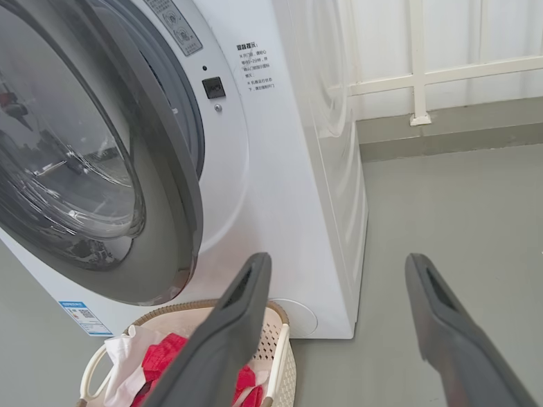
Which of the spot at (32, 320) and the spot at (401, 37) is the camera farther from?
The spot at (401, 37), I'd say.
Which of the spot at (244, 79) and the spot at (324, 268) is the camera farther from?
The spot at (324, 268), I'd say.
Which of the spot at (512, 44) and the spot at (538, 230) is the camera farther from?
The spot at (512, 44), I'd say.
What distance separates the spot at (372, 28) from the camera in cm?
Around 117.4 centimeters.
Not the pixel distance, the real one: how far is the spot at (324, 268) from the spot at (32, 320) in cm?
It comes to 86.7 centimeters.
